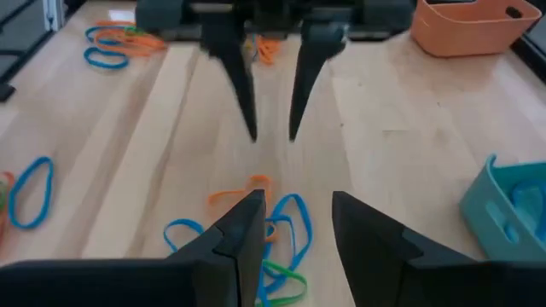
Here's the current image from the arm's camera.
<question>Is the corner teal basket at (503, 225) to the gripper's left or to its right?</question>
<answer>Right, that's it.</answer>
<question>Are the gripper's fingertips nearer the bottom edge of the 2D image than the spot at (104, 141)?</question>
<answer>Yes.</answer>
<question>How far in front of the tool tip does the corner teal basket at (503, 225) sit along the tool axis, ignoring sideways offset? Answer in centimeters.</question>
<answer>7.8 centimeters forward.</answer>
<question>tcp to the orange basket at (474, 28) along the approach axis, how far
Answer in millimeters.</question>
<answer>About 316 millimeters along the axis.</answer>
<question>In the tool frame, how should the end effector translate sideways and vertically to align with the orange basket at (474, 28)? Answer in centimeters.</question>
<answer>Shift 26.3 centimeters to the right and 8.6 centimeters up.</answer>
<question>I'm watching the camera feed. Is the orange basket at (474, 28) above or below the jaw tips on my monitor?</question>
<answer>In the picture, the orange basket at (474, 28) is above the jaw tips.</answer>
